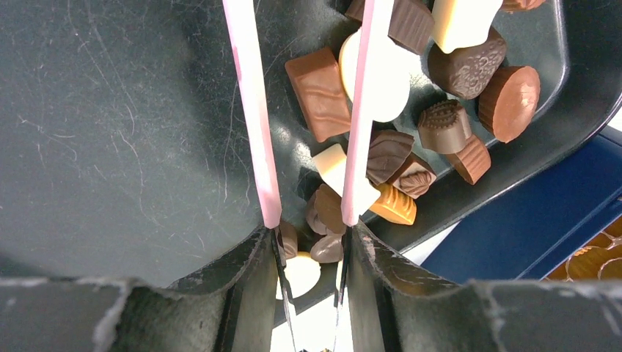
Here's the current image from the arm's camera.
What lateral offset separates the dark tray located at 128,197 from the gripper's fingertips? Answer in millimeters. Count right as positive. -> -92
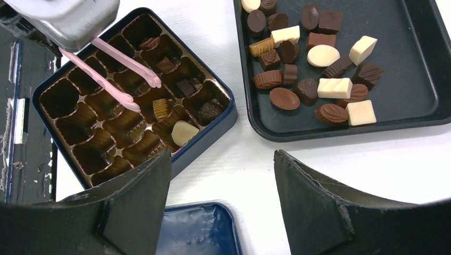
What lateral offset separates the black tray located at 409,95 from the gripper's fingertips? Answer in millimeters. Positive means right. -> 226
